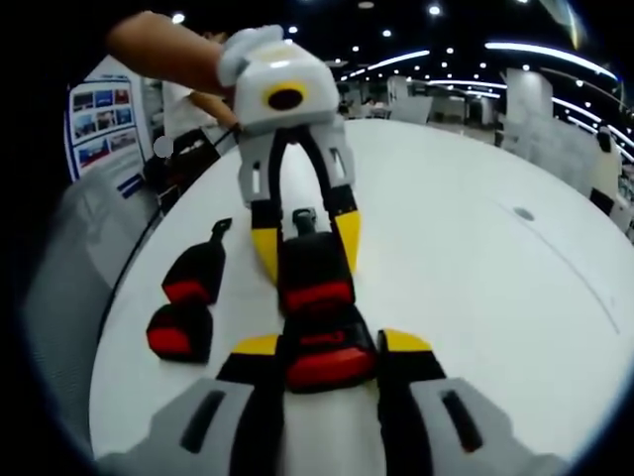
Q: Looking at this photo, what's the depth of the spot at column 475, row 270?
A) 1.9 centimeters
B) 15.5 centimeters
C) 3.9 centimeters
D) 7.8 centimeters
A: B)
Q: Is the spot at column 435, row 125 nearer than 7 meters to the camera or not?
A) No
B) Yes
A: B)
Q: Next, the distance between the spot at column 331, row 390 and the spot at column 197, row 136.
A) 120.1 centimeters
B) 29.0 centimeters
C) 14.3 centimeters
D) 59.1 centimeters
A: A)
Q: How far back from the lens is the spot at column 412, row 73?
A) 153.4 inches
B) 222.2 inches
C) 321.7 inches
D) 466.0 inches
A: A)
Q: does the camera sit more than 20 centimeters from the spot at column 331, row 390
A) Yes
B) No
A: B)
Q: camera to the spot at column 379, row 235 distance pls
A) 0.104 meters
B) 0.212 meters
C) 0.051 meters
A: B)
